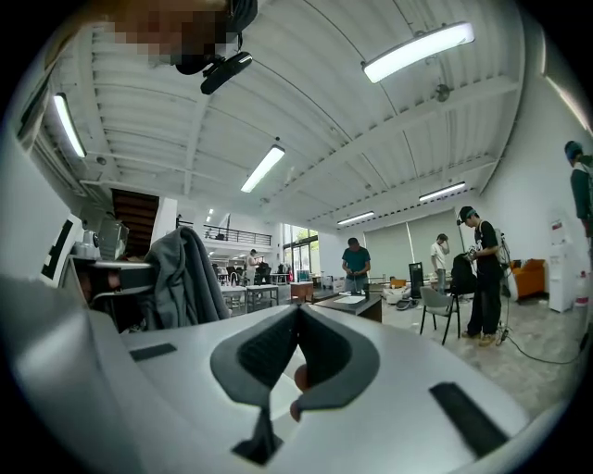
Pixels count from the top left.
Depth comparison between point (203, 140) and point (389, 247): which is farther?
Answer:
Point (389, 247)
How far is point (207, 171) from point (339, 146) in feet? A rough figure will do. Don't use digits.
Answer:
Eight feet
Give the depth of point (207, 171) relative to the camera. Measure in feet. A rough figure will do. Don't use digits.
Answer:
Eight feet
Is it the case that point (339, 146) is closer to the camera than point (426, 267)? Return a boolean.
Answer:
True
